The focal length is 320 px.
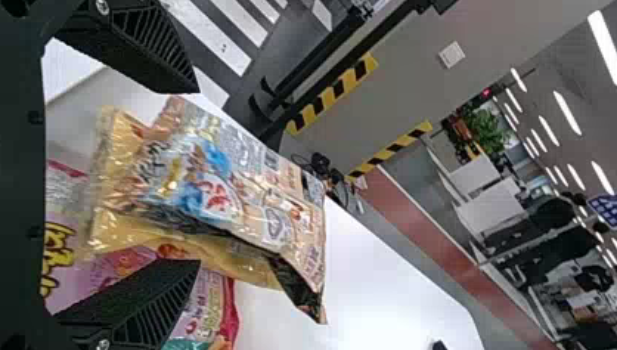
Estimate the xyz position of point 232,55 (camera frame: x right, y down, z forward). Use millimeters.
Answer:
(-575, -906, 2428)

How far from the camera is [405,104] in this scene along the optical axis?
2.215m

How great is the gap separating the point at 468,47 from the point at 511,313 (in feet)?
14.282

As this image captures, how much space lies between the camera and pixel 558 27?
6.123 feet

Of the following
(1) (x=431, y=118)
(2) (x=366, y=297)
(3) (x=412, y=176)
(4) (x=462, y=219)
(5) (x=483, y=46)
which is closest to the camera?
(2) (x=366, y=297)

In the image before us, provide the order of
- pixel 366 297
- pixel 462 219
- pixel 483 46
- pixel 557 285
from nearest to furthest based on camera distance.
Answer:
pixel 366 297
pixel 483 46
pixel 462 219
pixel 557 285

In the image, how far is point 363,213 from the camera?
8.503 feet

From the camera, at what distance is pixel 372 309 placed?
0.616 metres

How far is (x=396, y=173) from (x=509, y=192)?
270.1 cm

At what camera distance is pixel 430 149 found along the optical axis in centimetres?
697.5

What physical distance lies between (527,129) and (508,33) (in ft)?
19.739

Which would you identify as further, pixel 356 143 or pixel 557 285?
pixel 557 285

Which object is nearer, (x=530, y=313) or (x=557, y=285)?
(x=530, y=313)

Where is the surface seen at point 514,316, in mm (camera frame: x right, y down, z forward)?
(3014, 2078, 4607)

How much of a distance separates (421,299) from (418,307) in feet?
0.145

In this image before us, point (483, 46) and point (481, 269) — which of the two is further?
point (481, 269)

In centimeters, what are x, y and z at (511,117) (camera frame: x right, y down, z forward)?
(429.8, -122.0, 667.2)

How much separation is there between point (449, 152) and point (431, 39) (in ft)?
18.193

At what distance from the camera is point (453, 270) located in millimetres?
3606

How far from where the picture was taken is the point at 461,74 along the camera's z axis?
2.065 metres

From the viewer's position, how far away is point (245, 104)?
2182mm

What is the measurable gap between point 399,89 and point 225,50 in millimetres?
1301

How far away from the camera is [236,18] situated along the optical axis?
290.8 cm
